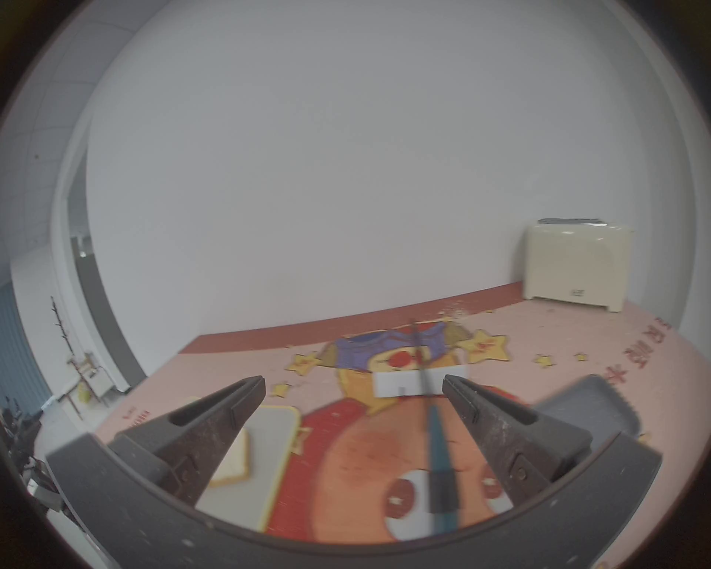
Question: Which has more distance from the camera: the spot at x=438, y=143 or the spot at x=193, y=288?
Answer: The spot at x=193, y=288

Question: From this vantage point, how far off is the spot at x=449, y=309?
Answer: 38.8 cm

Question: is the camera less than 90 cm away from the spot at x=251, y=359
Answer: Yes

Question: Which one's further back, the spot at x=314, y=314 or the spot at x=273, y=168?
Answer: The spot at x=314, y=314

